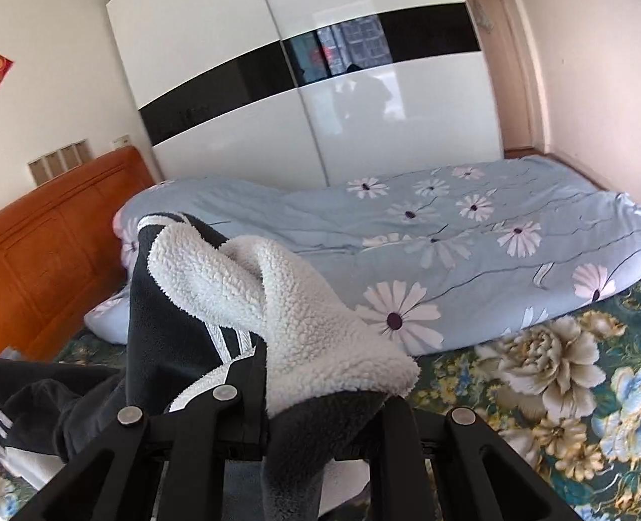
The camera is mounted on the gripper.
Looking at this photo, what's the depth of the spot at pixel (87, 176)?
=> 1092 mm
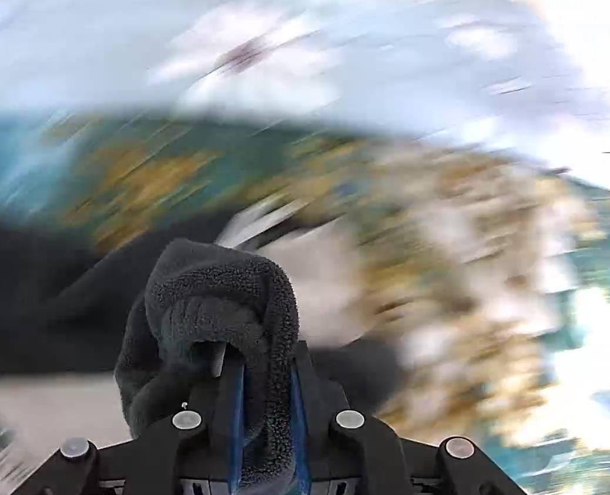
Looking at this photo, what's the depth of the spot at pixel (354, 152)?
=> 345 mm
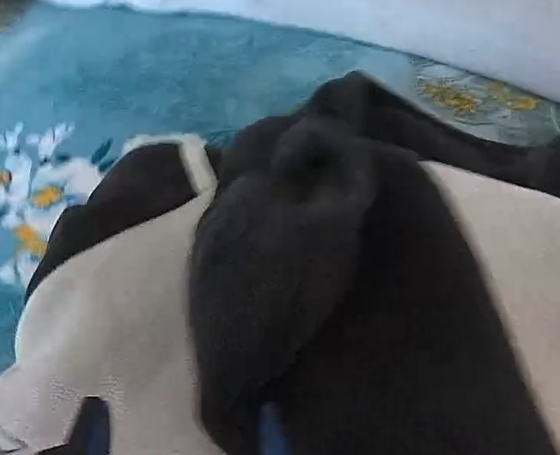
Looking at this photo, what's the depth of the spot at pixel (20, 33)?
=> 439 mm
